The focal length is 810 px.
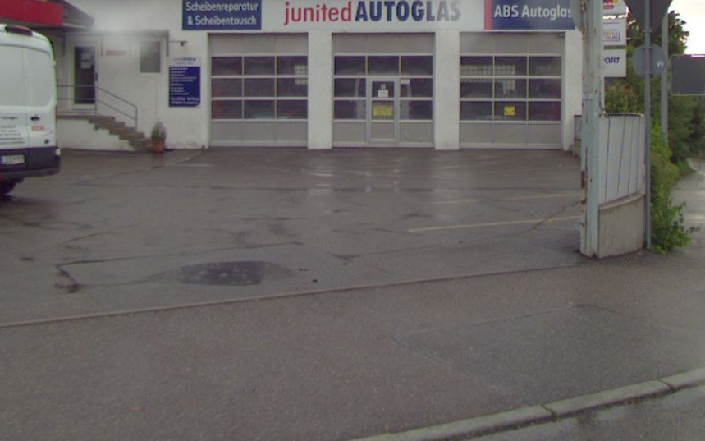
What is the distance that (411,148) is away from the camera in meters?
24.6

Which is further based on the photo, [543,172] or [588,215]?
[543,172]

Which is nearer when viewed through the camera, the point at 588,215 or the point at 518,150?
the point at 588,215

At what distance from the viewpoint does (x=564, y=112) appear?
24630mm

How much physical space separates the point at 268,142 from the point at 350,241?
55.5 feet

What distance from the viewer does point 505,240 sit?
29.0 feet

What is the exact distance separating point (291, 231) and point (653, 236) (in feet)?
14.6

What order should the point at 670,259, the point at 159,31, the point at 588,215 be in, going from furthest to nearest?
the point at 159,31, the point at 670,259, the point at 588,215

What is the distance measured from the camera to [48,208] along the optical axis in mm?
10954

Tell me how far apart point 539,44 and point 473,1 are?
2.37 metres

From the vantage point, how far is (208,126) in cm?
2503

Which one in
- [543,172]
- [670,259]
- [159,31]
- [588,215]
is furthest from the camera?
[159,31]

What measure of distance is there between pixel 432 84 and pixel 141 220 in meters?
16.1

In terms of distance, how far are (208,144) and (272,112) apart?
99.4 inches

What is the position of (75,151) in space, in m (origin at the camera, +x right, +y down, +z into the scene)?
(-7.93, -1.88, 22.94)

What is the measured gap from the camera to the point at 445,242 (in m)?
8.70

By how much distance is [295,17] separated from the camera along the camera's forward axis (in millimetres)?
24332

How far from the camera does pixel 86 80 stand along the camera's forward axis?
87.8ft

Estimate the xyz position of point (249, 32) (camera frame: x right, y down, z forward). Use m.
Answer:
(-3.20, -5.63, 24.84)

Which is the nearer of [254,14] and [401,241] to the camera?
[401,241]

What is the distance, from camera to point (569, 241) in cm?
883

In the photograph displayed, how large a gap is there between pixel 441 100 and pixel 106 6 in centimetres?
1082

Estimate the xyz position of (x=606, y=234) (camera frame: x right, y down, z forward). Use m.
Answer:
(2.62, 0.12, 8.61)
